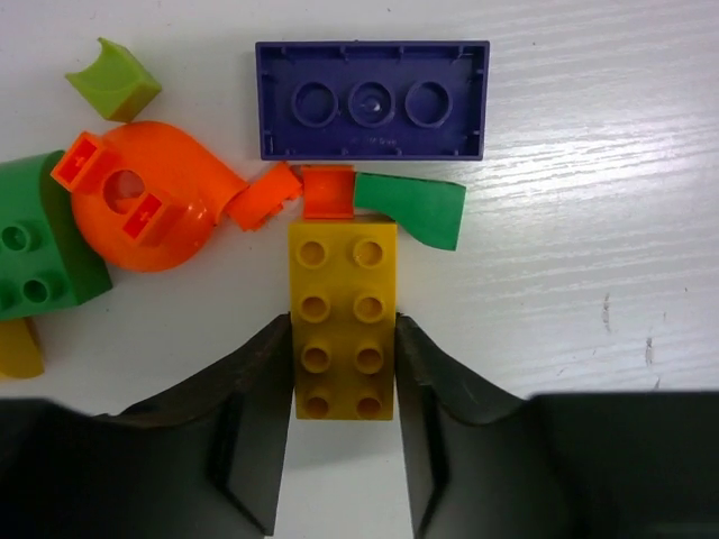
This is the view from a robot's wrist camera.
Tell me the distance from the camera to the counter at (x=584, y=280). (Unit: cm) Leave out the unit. 14.3
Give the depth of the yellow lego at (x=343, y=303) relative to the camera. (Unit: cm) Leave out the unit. 13.0
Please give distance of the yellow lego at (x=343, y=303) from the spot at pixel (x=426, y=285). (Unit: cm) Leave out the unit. 3.1
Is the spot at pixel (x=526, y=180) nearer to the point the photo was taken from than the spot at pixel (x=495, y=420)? No.
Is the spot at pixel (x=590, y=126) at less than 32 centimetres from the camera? Yes.
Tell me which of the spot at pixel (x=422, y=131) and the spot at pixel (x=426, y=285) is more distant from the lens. spot at pixel (x=426, y=285)
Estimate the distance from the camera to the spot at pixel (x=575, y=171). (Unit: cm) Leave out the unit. 13.5
